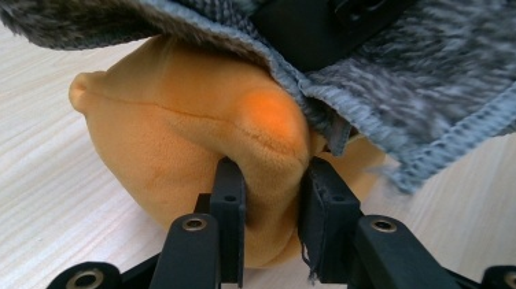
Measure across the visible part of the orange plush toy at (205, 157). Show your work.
Real size ≈ 7.3 cm
Edges: (161, 223), (265, 72)
Apparent size = sqrt((265 - 161)^2 + (223 - 72)^2) = 183 px
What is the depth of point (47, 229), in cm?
16.6
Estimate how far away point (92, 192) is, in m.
0.183
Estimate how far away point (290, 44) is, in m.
0.103
